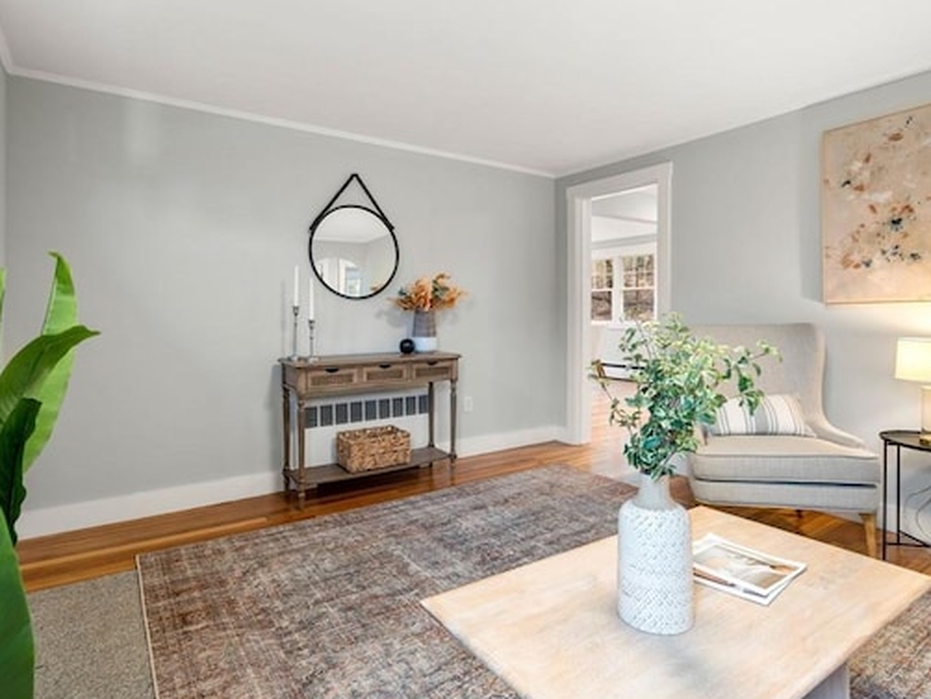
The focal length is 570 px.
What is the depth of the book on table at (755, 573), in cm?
153.2
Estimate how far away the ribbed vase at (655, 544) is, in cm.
126.0
